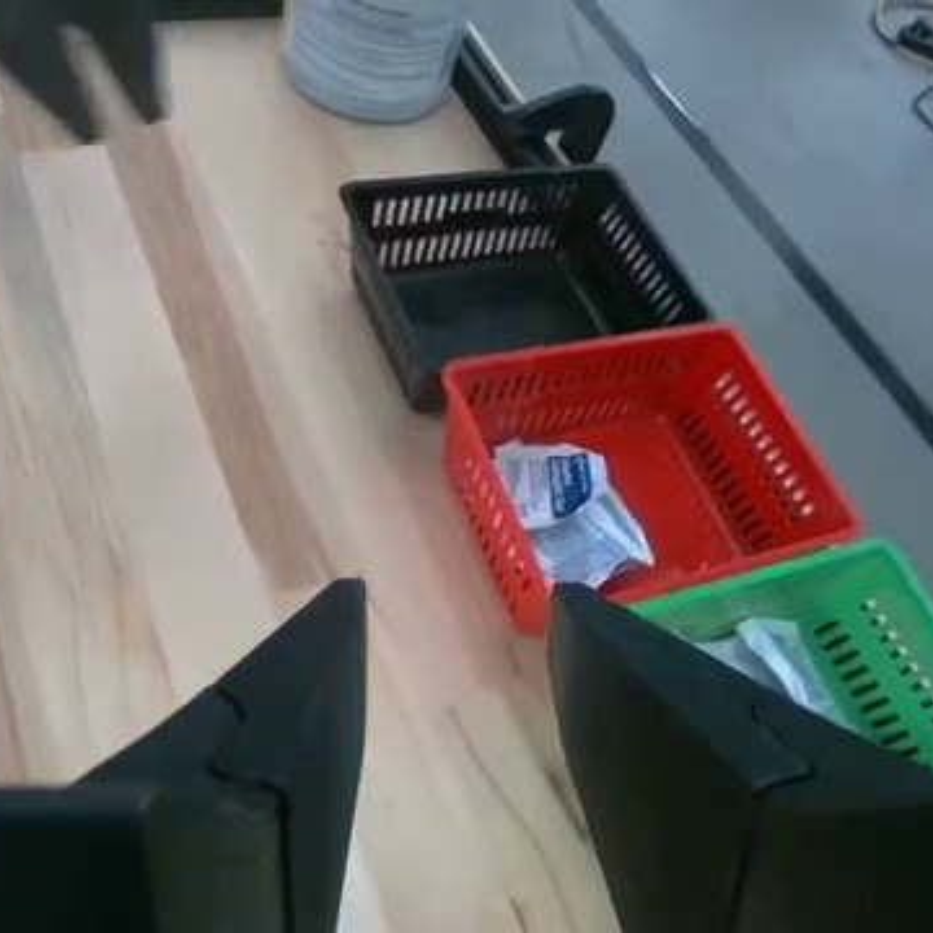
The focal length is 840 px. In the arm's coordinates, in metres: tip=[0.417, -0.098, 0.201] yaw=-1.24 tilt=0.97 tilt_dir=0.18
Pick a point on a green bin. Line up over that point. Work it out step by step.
Green bin: pixel (846, 662)
Where the gripper would land: (276, 868)
Offset right in the image ≈ 0.234 m
Offset up in the image ≈ 0.087 m
Image right, in the arm's axes = (cos(yaw), sin(yaw)) = (cos(-1.24), sin(-1.24)) = (0.325, -0.946)
Image up, in the arm's axes = (-sin(yaw), cos(yaw)) = (0.946, 0.325)
Move = offset right × image right + offset up × image up = 0.234 × (0.325, -0.946) + 0.087 × (0.946, 0.325) = (0.158, -0.193) m
Goal = tip + move = (0.417, -0.098) + (0.158, -0.193) = (0.575, -0.291) m
Length of the move = √(0.158² + (-0.193)²) = 0.249 m
Lined up before moving (within 0.02 m)? 0.249 ≥ 0.02, so no
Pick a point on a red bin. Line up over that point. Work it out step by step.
Red bin: pixel (651, 467)
Where the gripper would land: (276, 868)
Offset right in the image ≈ 0.167 m
Offset up in the image ≈ 0.182 m
Image right, in the arm's axes = (cos(yaw), sin(yaw)) = (cos(-1.24), sin(-1.24)) = (0.325, -0.946)
Image up, in the arm's axes = (-sin(yaw), cos(yaw)) = (0.946, 0.325)
Move = offset right × image right + offset up × image up = 0.167 × (0.325, -0.946) + 0.182 × (0.946, 0.325) = (0.226, -0.099) m
Goal = tip + move = (0.417, -0.098) + (0.226, -0.099) = (0.643, -0.197) m
Length of the move = √(0.226² + (-0.099)²) = 0.247 m
Lined up before moving (within 0.02 m)? 0.247 ≥ 0.02, so no
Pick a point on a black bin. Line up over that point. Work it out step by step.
Black bin: pixel (522, 260)
Where the gripper would land: (276, 868)
Offset right in the image ≈ 0.111 m
Offset up in the image ≈ 0.307 m
Image right, in the arm's axes = (cos(yaw), sin(yaw)) = (cos(-1.24), sin(-1.24)) = (0.325, -0.946)
Image up, in the arm's axes = (-sin(yaw), cos(yaw)) = (0.946, 0.325)
Move = offset right × image right + offset up × image up = 0.111 × (0.325, -0.946) + 0.307 × (0.946, 0.325) = (0.326, -0.005) m
Goal = tip + move = (0.417, -0.098) + (0.326, -0.005) = (0.743, -0.103) m
Length of the move = √(0.326² + (-0.005)²) = 0.326 m
Lined up before moving (within 0.02 m)? 0.326 ≥ 0.02, so no
